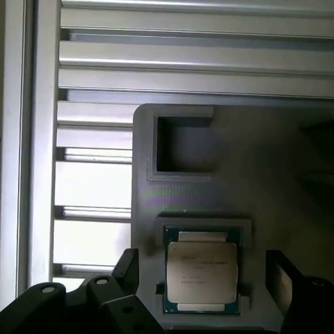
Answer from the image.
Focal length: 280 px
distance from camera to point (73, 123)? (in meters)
I'd estimate 0.189 m.
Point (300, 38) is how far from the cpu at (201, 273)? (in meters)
Approximately 0.165 m.
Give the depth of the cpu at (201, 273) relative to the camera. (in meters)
Maybe 0.162 m.
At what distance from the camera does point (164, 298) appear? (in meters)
Somewhere near 0.169 m.
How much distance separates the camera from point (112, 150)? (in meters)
Approximately 0.187 m.
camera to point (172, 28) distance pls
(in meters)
Point (172, 28) sits about 0.183 m away.
